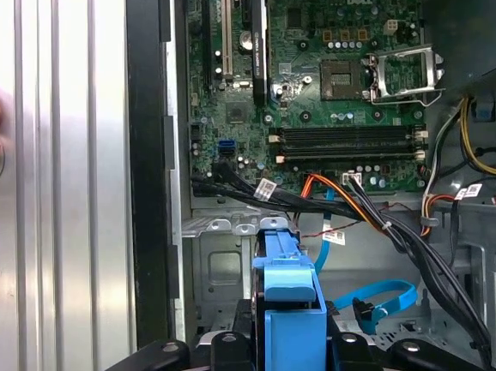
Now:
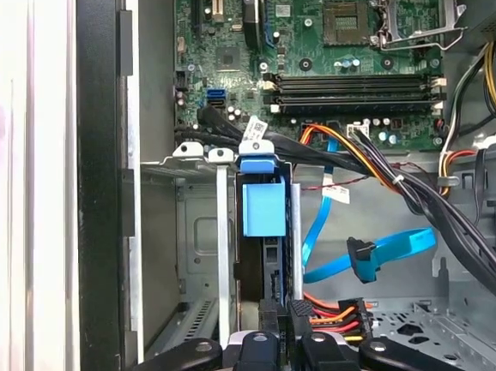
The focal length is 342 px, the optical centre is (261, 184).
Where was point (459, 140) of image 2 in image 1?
[440, 180]
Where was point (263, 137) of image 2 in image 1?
[273, 194]
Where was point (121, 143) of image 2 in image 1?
[167, 225]
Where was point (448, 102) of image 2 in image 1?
[430, 149]
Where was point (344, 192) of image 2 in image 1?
[340, 235]
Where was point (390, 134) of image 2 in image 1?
[379, 178]
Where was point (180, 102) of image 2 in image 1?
[195, 152]
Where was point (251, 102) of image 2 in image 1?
[257, 150]
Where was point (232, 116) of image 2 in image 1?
[241, 165]
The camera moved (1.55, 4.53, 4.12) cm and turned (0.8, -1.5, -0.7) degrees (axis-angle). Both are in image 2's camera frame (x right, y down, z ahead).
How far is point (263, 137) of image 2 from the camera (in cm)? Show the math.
Match in image 1: (273, 194)
Lens distortion: small
With the camera's turn undone = (273, 194) rotated by (-0.8, 1.5, 0.7) degrees = (282, 199)
Shift in y = 199 - 137 = 62 px
Pixels from centre = 199 - 184 = 15 px
Depth = (focal length × move down - pixels from centre × move ahead) / shift = (342 × 4.53 - 15 × 4.12) / 62 = (1549.26 - 61.8) / 62 = 1487.46 / 62 = 24.0 cm
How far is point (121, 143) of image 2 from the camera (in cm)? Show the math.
Match in image 1: (167, 225)
Lens distortion: small
With the camera's turn undone = (167, 225) rotated by (-0.8, 1.5, 0.7) degrees = (176, 228)
Shift in y = 228 - 143 = 85 px
Pixels from centre = 228 - 184 = 44 px
Depth = (focal length × move down - pixels from centre × move ahead) / shift = (342 × 4.53 - 44 × 4.12) / 85 = (1549.26 - 181.28) / 85 = 1367.98 / 85 = 16.1 cm
